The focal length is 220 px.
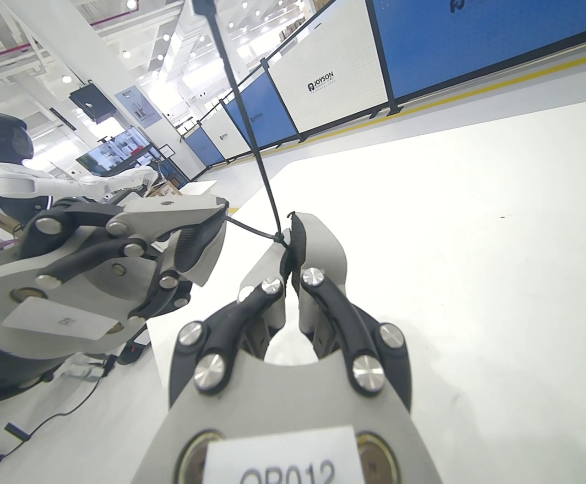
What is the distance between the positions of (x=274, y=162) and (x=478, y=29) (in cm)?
226.7

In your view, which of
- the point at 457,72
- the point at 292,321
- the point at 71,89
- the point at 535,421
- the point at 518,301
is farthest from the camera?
the point at 71,89

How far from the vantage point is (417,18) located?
161.4 centimetres

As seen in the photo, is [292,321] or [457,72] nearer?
[292,321]

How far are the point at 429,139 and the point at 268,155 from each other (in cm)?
330.4

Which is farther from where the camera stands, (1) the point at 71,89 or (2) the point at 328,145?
(1) the point at 71,89

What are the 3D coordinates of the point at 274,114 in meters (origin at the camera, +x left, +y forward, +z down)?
(0.319, 3.043, -1.758)

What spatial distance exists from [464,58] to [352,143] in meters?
1.018

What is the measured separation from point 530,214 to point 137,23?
6614mm

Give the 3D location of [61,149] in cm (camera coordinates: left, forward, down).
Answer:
(477.5, 407.8, -171.1)

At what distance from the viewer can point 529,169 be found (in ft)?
0.777

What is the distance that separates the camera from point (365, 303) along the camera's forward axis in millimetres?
223

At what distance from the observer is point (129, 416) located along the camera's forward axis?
3.830 feet

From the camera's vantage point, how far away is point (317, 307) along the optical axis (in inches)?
3.43

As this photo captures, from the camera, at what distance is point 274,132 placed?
327.6cm

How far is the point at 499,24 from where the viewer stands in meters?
1.418

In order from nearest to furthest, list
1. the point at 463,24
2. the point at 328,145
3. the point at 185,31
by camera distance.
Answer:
the point at 463,24 < the point at 328,145 < the point at 185,31

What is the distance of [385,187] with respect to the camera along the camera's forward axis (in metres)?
0.346

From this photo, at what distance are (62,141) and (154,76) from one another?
241.2 centimetres

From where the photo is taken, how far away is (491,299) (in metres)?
0.172

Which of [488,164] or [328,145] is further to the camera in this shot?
[328,145]

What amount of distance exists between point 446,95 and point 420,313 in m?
2.396

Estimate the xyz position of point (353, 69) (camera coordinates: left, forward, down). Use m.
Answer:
(-0.589, 2.106, -1.679)
